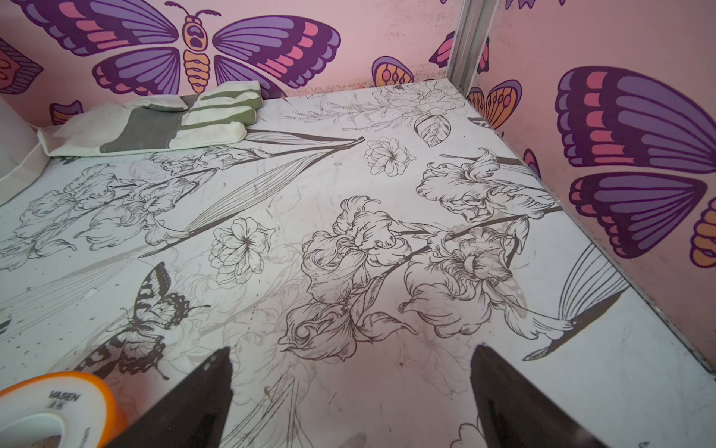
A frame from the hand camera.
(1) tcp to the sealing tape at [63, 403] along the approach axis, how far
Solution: 1.4 centimetres
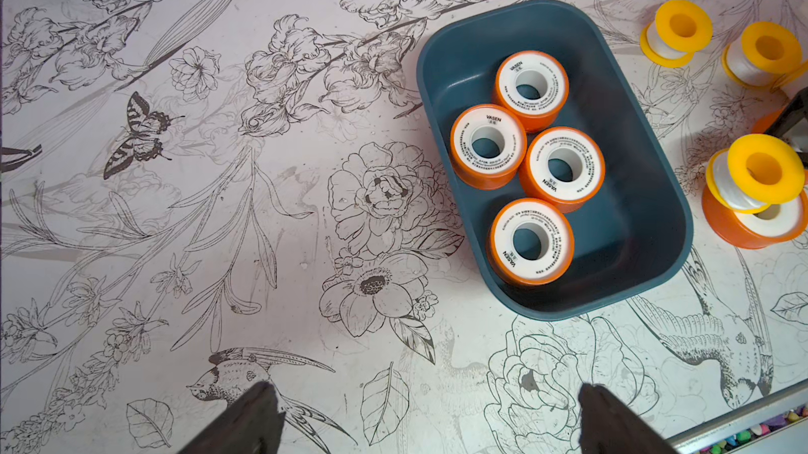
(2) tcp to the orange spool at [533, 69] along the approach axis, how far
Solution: 29.4 centimetres
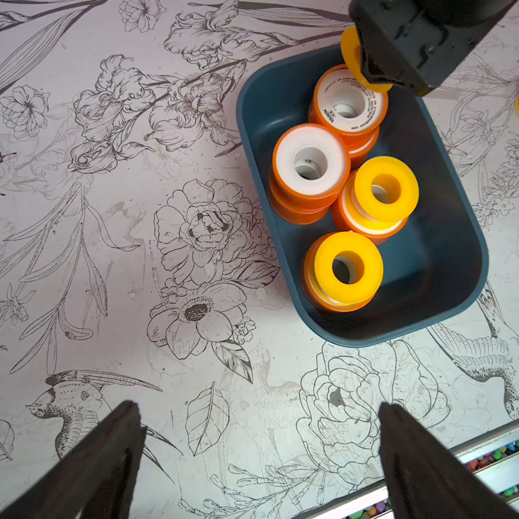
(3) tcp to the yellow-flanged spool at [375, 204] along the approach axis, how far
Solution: 18.8 centimetres
